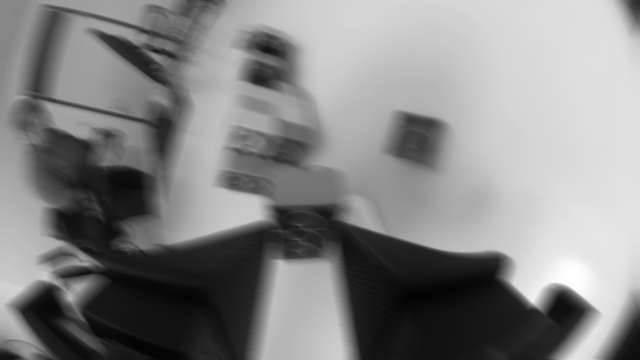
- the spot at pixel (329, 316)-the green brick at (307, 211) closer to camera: the green brick at (307, 211)
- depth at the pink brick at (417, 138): 145 millimeters
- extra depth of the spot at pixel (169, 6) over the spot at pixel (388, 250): 1474 millimeters
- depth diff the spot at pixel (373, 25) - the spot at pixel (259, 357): -57 millimeters
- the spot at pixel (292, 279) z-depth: 222 millimeters
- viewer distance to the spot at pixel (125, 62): 1630 millimeters
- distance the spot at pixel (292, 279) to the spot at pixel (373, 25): 264 millimeters
